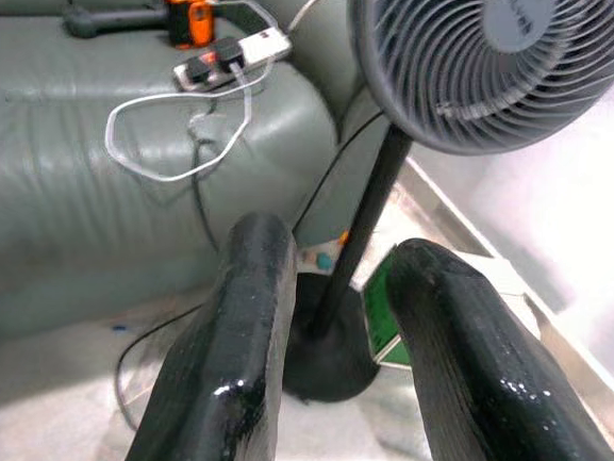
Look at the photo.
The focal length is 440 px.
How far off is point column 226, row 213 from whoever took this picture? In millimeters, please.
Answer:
607 millimeters
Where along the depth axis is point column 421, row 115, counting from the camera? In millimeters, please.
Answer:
377 millimeters
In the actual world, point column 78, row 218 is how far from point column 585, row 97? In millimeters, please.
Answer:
550 millimeters
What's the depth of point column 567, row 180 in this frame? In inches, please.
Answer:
34.2 inches
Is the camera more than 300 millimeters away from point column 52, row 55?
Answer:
yes
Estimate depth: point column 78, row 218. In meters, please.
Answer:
0.518 meters
